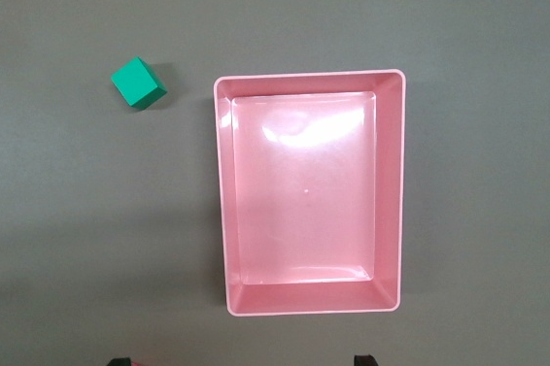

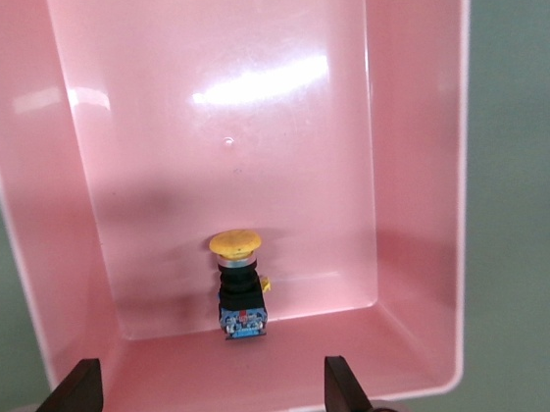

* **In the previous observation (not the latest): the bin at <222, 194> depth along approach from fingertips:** 344 mm
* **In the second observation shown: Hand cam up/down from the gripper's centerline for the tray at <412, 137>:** up
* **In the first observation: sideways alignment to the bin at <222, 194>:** left by 46 mm
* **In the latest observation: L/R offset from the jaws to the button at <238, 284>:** right by 12 mm
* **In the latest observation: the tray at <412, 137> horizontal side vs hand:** right
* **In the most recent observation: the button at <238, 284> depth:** 279 mm
